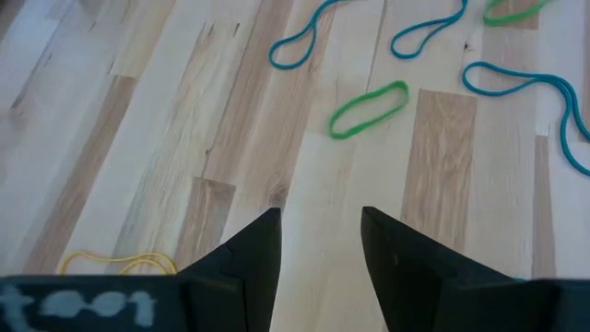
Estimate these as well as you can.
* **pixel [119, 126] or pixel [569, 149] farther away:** Pixel [119, 126]
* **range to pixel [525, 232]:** 8.2 in
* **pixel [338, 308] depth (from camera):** 8.3 in
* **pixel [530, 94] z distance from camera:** 9.4 in
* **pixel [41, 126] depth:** 11.5 in
